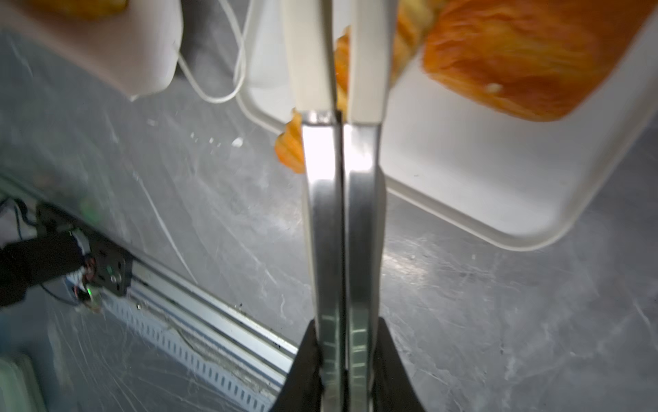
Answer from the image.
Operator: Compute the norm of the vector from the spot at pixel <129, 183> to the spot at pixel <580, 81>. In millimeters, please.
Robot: 469
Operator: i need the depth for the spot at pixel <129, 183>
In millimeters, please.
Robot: 311
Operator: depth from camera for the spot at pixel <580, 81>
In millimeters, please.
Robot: 138
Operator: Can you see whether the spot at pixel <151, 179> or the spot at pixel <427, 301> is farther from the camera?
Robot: spot at pixel <151, 179>
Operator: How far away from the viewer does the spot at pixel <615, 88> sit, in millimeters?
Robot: 156
